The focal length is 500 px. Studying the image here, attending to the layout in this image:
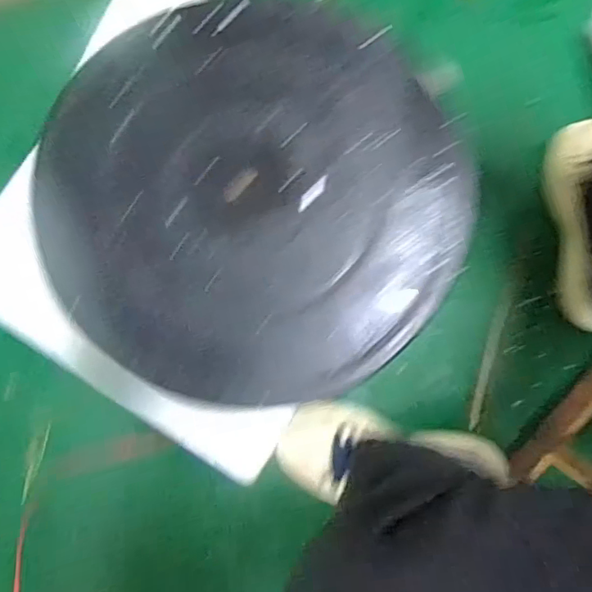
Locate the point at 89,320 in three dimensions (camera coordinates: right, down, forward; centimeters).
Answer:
(-17.8, 2.1, 42.6)

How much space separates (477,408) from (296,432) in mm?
240

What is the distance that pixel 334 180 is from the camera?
44.2 centimetres

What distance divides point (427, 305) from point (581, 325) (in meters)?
0.342

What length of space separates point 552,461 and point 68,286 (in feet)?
1.920

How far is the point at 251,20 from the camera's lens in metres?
0.452

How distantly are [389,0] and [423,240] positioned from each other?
0.552 metres

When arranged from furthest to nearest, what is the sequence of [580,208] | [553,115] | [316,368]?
[553,115]
[580,208]
[316,368]

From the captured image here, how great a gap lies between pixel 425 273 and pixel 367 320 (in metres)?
0.063

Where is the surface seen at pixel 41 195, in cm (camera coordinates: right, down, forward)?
(-23.1, -9.1, 44.1)

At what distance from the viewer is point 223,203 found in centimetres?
43.5

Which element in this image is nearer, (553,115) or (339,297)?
(339,297)

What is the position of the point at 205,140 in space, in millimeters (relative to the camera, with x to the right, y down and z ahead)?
(-81, -139, 438)

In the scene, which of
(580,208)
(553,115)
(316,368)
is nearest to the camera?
(316,368)

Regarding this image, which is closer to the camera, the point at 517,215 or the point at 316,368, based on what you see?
the point at 316,368

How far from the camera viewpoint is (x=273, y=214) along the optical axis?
1.429 ft

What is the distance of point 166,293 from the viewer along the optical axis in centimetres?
42.9

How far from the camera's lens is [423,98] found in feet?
1.453

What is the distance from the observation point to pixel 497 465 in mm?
614

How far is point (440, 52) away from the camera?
769 millimetres

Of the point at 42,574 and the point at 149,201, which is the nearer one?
the point at 149,201

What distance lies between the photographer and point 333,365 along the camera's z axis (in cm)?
42.2

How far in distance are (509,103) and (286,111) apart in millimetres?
476
